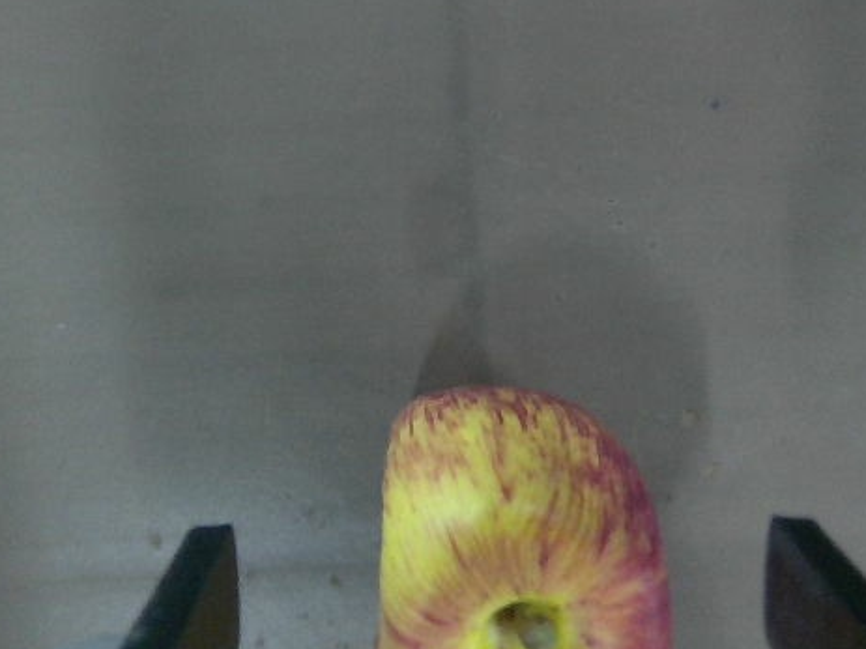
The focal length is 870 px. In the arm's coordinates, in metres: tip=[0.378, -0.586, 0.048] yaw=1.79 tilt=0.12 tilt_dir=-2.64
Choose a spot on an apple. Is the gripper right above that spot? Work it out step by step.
Apple: pixel (522, 565)
Spot straight below the gripper: (496, 545)
Gap right in the image ~ 0.005 m
Gap up in the image ~ 0.002 m
Image right, in the arm's axes = (cos(yaw), sin(yaw)) = (cos(1.79), sin(1.79)) = (-0.217, 0.976)
Image up, in the arm's axes = (-sin(yaw), cos(yaw)) = (-0.976, -0.217)
Move = gap right * image right + gap up * image up = 0.005 * (-0.217, 0.976) + 0.002 * (-0.976, -0.217) = (-0.003, 0.004) m
Goal = tip + move = (0.378, -0.586) + (-0.003, 0.004) = (0.375, -0.582) m
Length of the move = sqrt((-0.003)**2 + 0.004**2) = 0.005 m
Lined up (within 0.02 m)? 0.005 < 0.02, so yes
